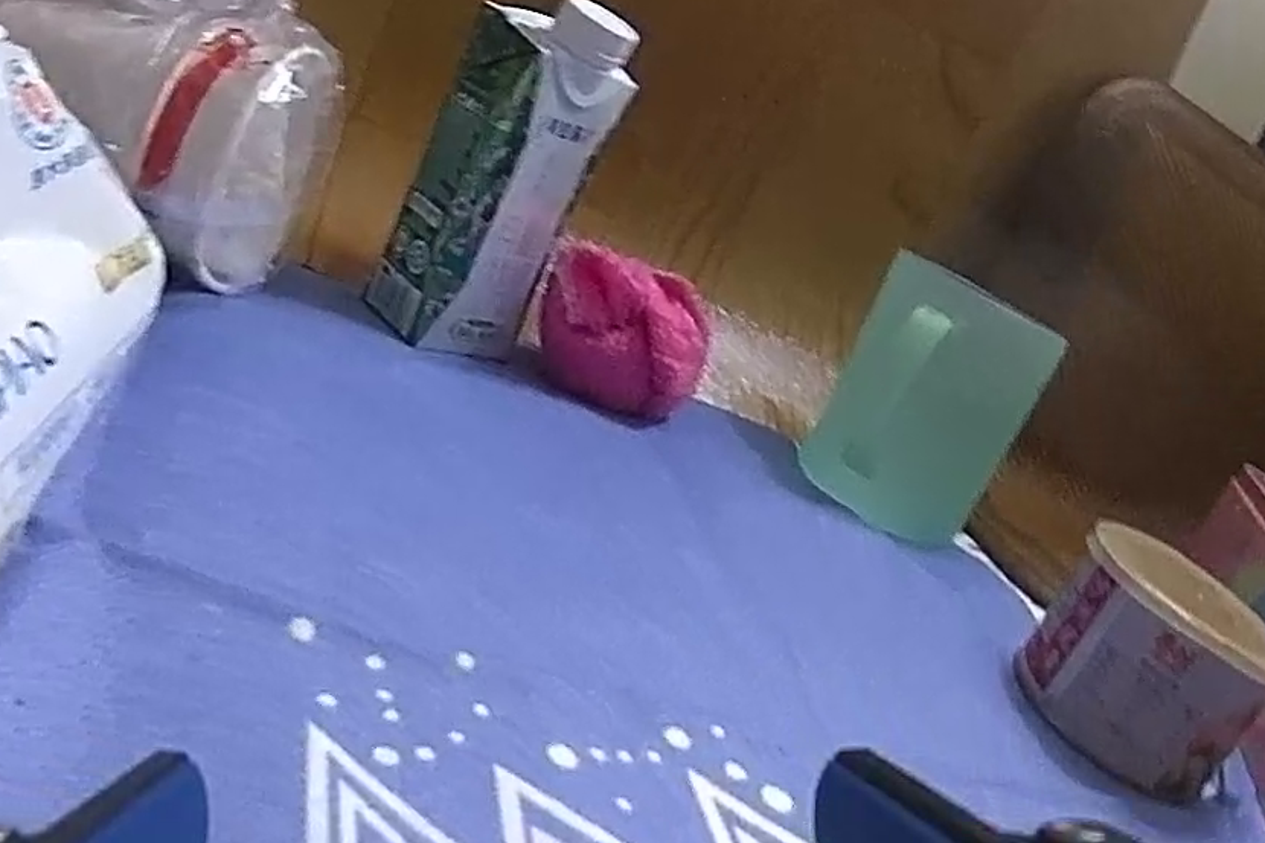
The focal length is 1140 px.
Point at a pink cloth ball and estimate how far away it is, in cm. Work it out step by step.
Position in the image: (630, 334)
Opposite edges: (536, 303), (706, 368)
Apparent size = √((706 - 536)² + (368 - 303)²) = 182 px
True size ≈ 6.7 cm
Distance = focal length · true size / apparent size = 1140 · 6.7 / 182 = 42.0 cm
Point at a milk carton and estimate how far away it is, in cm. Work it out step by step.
Position in the image: (500, 182)
Opposite edges: (428, 142), (576, 203)
Apparent size = √((576 - 428)² + (203 - 142)²) = 160 px
True size ≈ 5.7 cm
Distance = focal length · true size / apparent size = 1140 · 5.7 / 160 = 40.6 cm
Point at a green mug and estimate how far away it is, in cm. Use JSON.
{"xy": [935, 403], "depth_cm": 41.7}
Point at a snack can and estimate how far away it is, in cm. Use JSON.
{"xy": [1156, 685], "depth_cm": 30.6}
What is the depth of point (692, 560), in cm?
32.4
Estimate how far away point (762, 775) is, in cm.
24.4
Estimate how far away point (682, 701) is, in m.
0.26
